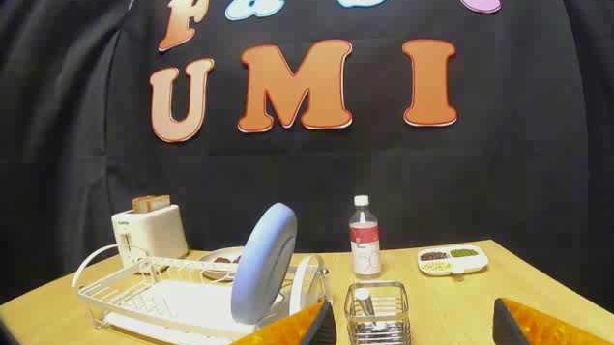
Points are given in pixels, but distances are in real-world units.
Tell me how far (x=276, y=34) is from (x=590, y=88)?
0.966 m

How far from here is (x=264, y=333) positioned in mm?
117

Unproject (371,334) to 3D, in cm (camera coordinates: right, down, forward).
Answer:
(5.7, 20.4, 30.1)

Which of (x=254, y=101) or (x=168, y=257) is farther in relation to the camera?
(x=254, y=101)

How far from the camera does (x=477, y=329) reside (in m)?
0.322

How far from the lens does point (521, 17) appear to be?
2.277ft

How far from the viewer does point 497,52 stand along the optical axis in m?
0.733

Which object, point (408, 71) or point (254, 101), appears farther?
point (254, 101)

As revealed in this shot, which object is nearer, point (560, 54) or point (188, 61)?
point (560, 54)

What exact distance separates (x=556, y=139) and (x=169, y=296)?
104.0 centimetres

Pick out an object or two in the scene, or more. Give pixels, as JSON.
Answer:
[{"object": "small square wire basket", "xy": [379, 322]}, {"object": "white wire dish rack", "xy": [171, 299]}, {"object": "pale blue round plate", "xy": [265, 263]}]

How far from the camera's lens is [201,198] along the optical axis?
3.278ft

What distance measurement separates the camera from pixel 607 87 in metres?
0.532

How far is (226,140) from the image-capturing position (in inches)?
37.81

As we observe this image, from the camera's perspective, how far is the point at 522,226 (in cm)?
72.0

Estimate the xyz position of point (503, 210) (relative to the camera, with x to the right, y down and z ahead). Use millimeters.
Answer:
(535, 124, 749)

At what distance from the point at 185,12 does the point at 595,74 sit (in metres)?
1.418

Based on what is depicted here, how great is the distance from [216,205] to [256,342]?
3.007 ft
